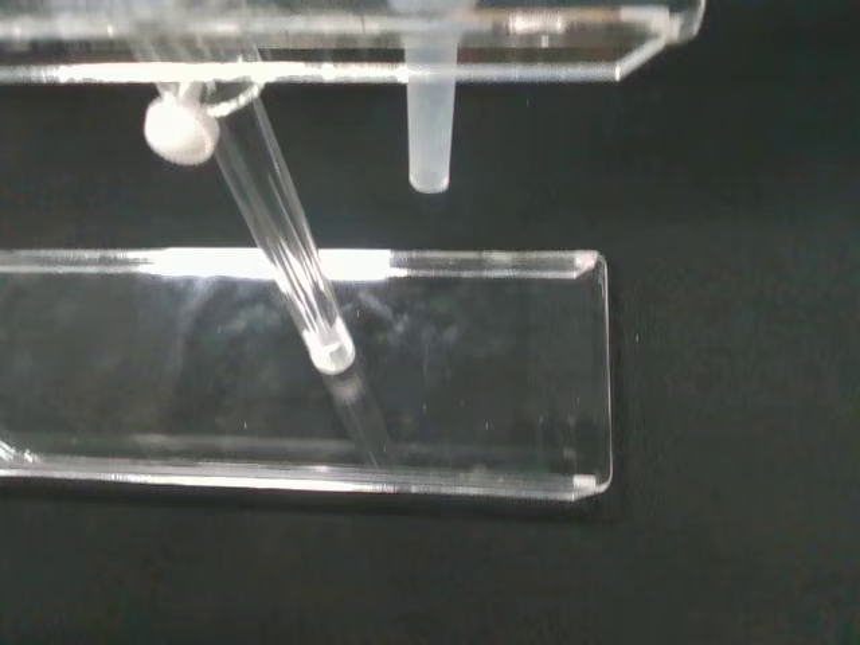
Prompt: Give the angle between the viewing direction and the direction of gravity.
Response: around 33°

